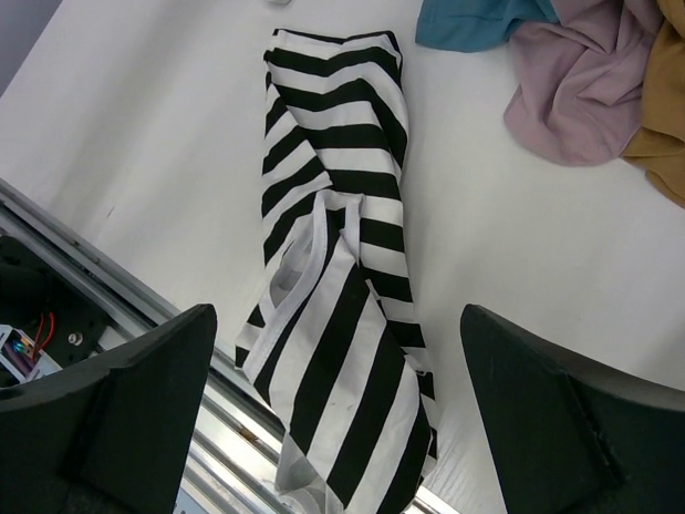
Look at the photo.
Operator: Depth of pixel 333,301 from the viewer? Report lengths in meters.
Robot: It's 0.308 m away.
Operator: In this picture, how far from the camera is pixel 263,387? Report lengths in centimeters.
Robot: That's 28.6 cm.
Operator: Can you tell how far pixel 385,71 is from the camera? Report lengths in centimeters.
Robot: That's 37.0 cm.
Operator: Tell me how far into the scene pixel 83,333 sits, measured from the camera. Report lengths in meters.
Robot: Roughly 0.447 m from the viewpoint.
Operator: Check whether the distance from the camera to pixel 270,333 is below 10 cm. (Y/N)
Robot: N
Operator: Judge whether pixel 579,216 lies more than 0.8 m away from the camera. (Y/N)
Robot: N
